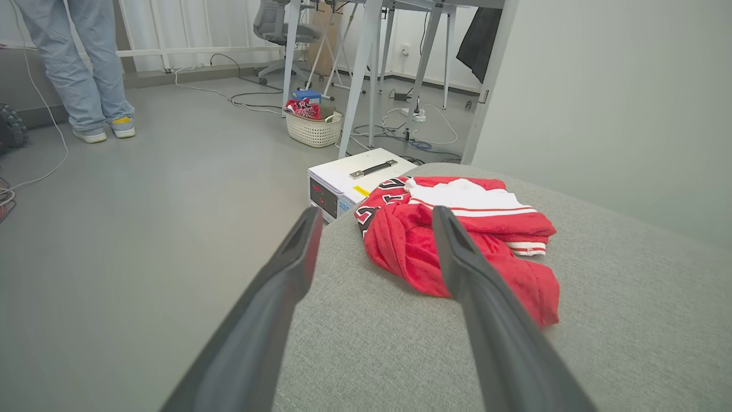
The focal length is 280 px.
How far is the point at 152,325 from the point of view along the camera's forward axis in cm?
62.8

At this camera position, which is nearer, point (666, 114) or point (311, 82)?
point (666, 114)

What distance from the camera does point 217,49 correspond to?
2.52 metres

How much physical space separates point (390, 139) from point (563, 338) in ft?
4.91

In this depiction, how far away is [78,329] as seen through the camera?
23.75 inches

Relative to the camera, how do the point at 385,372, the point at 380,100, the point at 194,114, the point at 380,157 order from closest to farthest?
the point at 385,372, the point at 380,157, the point at 194,114, the point at 380,100

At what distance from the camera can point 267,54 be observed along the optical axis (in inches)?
115.04

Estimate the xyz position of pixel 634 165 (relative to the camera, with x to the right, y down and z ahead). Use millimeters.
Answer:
(570, -66, 569)

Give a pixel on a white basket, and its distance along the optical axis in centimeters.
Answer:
(313, 129), 137.0 centimeters

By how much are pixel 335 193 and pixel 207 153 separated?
0.91 m

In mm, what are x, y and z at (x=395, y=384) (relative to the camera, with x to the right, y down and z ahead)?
(23, 145, 212)

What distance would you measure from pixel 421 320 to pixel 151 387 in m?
0.61

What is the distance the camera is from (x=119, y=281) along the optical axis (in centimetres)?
71.7

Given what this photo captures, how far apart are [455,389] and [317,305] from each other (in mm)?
135

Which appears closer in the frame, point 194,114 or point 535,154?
point 535,154

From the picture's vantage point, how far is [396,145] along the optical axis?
1585 mm

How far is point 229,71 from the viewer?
104.41 inches

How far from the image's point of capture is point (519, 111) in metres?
0.68
